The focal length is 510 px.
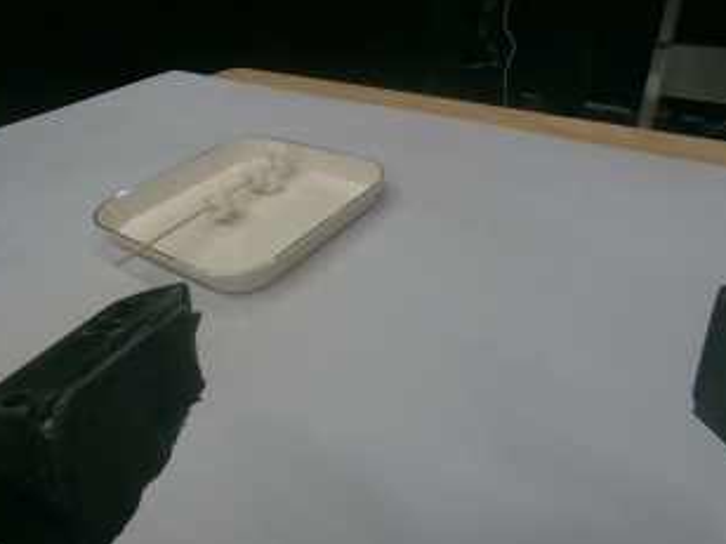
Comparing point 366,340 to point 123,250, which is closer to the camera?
point 366,340

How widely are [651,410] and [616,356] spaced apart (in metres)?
0.030

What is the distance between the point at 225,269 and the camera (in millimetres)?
302

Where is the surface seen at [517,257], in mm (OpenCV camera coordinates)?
(88, -8, 285)

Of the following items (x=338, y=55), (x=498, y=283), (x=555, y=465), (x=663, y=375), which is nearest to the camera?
(x=555, y=465)

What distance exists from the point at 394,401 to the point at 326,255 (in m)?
0.116

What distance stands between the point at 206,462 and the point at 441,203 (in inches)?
8.50

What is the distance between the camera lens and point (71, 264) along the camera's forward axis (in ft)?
1.061

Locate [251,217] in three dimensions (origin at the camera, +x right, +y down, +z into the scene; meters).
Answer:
(-0.074, -0.036, 0.346)

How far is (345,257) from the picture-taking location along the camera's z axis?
302mm

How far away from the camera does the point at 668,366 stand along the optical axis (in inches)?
8.42

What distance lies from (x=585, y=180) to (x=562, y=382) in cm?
18.9

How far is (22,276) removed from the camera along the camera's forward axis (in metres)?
0.319

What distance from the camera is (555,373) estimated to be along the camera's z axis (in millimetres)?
218

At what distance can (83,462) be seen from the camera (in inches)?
2.49

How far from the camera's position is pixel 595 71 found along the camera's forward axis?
5.276 feet

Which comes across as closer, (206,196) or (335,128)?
(206,196)

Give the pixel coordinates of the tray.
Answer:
(335, 210)
